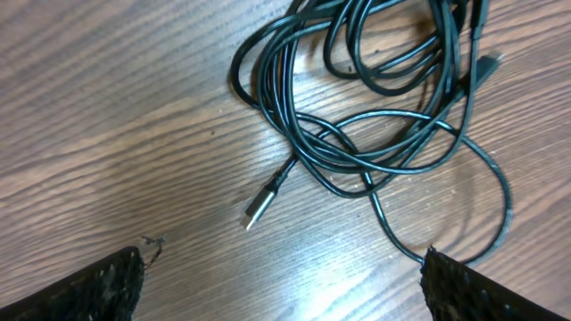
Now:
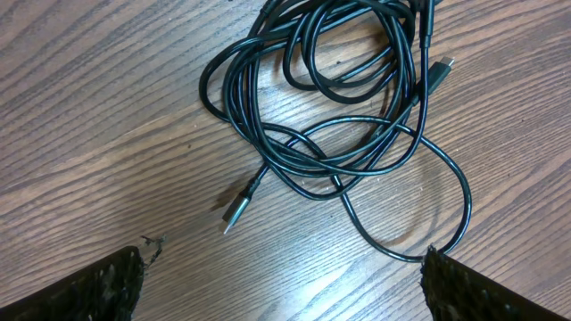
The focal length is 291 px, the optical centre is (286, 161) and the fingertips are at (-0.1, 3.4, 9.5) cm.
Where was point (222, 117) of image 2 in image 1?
[251, 103]
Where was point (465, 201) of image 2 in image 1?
[503, 205]
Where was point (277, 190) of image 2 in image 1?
[303, 185]
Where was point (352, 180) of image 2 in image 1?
[384, 178]
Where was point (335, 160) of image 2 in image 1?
[369, 156]
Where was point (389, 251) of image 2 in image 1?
[416, 256]
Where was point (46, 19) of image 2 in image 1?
out of view
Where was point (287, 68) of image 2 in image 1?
[328, 52]
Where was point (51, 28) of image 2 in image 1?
out of view
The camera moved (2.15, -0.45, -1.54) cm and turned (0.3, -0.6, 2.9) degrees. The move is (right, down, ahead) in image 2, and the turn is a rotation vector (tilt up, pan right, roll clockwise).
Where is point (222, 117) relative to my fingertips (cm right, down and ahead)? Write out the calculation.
In image 1: (251, 103)
Lens distortion: small
Corrected for the turn = (251, 103) rotated by (-0.3, 0.6, -2.9) degrees = (251, 106)
Shift in x = 251 - 222 = 29 px
Pixels from centre = 251 - 286 = -35 px
Depth = (focal length · move right - pixels from centre · move ahead) / shift = (291 · 2.15 - (-35) · (-1.54)) / 29 = (625.65 - 53.9) / 29 = 571.75 / 29 = 19.7 cm
Right of the camera = (x - centre x) · depth / focal length = (222 - 286) · 19.7 / 291 = -4.3 cm
Down from the camera = (y - centre y) · depth / focal length = (117 - 161) · 19.7 / 291 = -3.0 cm
Offset = (right, down, depth) - fingertips = (-4.3, -3.0, 19.7) - (-0.1, 3.4, 9.5) = (-4.2, -6.4, 10.2) cm
Between the fingers? no
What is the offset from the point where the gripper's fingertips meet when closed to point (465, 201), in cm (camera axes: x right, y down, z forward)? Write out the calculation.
In image 1: (503, 205)
Lens distortion: small
Corrected for the turn = (503, 205) rotated by (-0.3, 0.6, -2.9) degrees = (510, 196)
Shift in x = 510 - 465 = 45 px
Pixels from centre = 510 - 286 = 224 px
Depth = (focal length · move right - pixels from centre · move ahead) / shift = (291 · 2.15 - 224 · (-1.54)) / 45 = (625.65 - (-344.96)) / 45 = 970.61 / 45 = 21.6 cm
Right of the camera = (x - centre x) · depth / focal length = (465 - 286) · 21.6 / 291 = 13.3 cm
Down from the camera = (y - centre y) · depth / focal length = (201 - 161) · 21.6 / 291 = 3.0 cm
Offset = (right, down, depth) - fingertips = (13.3, 3.0, 21.6) - (-0.1, 3.4, 9.5) = (13.4, -0.4, 12.1) cm
Between the fingers? no
